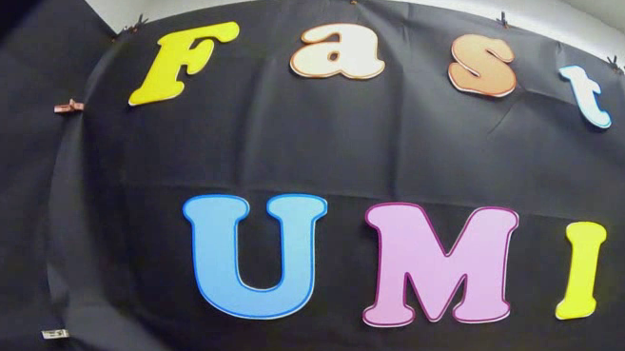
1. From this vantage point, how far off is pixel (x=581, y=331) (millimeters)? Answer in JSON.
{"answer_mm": 505}
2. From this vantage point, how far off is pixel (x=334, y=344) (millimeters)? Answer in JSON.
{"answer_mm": 601}
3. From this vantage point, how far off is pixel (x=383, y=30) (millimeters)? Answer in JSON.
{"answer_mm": 731}
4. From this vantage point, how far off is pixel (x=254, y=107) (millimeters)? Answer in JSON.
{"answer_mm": 701}
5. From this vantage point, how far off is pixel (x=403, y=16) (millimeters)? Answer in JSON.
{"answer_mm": 741}
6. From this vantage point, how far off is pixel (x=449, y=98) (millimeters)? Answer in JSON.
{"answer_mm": 684}
